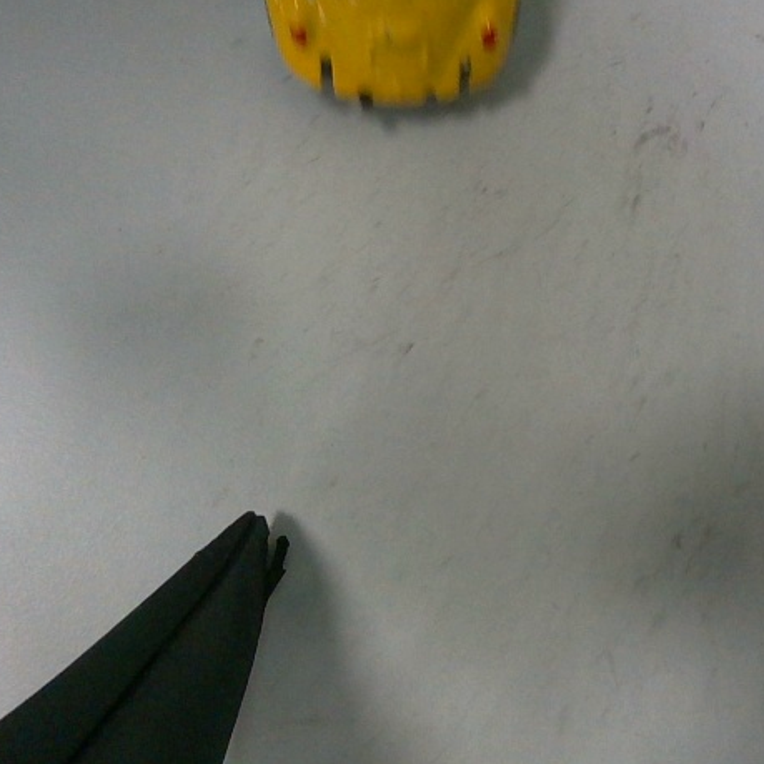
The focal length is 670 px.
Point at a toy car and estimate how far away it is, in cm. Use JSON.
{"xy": [391, 35], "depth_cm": 11.0}
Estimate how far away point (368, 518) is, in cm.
10.6
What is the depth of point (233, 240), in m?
0.11
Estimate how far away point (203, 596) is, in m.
0.08
